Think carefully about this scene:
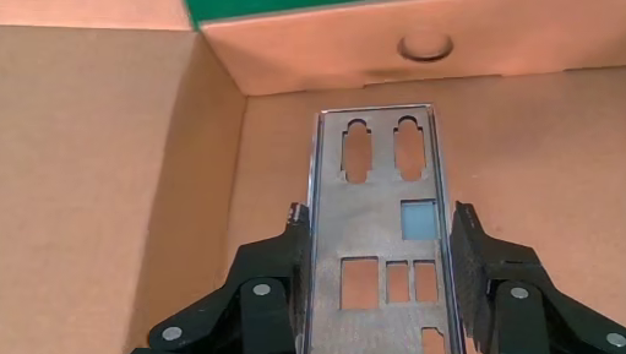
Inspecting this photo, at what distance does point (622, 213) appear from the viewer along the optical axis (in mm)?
192

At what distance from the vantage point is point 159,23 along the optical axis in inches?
8.27

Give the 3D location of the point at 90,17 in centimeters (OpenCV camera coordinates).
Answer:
(-8.4, -6.0, 21.5)

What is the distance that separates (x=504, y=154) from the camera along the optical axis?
0.213 metres

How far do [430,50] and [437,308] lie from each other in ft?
0.372

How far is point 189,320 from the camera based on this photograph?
113 mm

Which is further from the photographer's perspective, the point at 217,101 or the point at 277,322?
the point at 217,101

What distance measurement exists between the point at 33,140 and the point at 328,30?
0.112m

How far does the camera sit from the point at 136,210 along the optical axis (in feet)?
0.574

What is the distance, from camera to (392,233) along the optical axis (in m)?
0.160

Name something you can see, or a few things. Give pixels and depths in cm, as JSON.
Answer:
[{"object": "box floor", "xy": [595, 162], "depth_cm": 20.3}]

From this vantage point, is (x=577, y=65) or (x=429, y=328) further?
(x=577, y=65)

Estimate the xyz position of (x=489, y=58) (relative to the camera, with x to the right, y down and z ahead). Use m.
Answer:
(0.073, -0.049, 0.218)

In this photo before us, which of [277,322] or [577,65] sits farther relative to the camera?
[577,65]

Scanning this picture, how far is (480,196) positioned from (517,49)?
0.202 feet

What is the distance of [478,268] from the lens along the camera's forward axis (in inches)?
5.05

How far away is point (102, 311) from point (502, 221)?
0.144 meters

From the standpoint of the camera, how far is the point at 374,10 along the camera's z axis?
0.196 m
